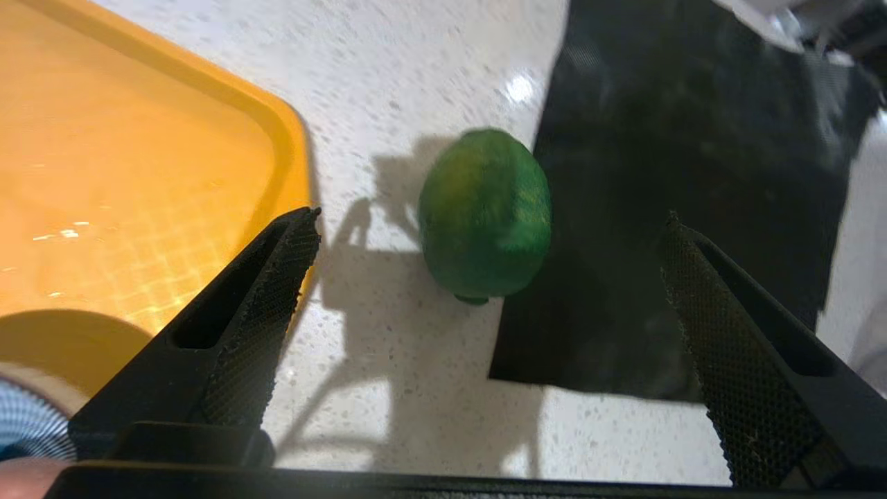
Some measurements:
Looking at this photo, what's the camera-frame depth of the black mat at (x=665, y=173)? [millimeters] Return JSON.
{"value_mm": 292}

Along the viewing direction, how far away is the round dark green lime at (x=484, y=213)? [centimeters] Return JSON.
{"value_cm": 19.4}

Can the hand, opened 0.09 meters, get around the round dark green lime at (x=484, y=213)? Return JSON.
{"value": true}

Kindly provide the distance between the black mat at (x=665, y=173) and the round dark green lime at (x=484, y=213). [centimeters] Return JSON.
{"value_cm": 16.5}

